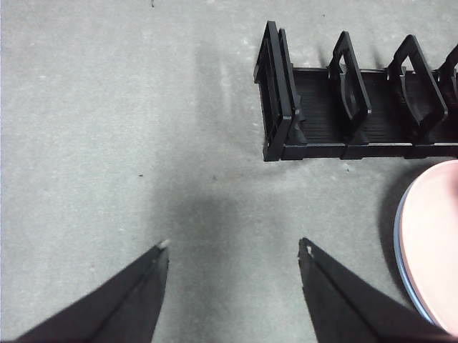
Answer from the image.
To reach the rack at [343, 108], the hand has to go right.
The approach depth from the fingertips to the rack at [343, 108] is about twenty-six centimetres.
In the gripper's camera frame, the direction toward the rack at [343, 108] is up.
